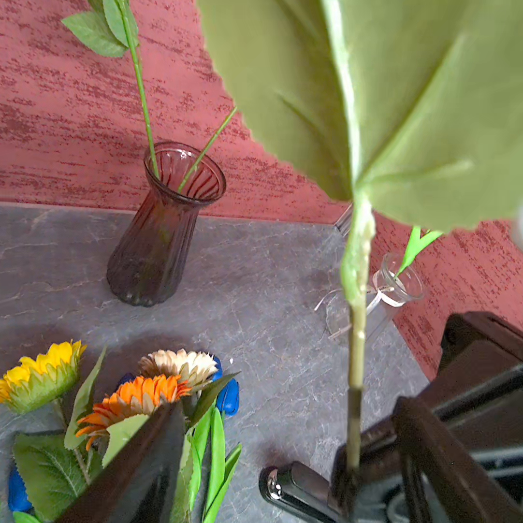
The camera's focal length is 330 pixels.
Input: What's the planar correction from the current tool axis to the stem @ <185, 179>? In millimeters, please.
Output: 125 millimeters left, 38 millimeters down
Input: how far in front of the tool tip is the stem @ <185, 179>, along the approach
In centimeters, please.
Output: approximately 31.4 centimeters
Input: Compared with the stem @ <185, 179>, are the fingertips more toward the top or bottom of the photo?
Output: bottom
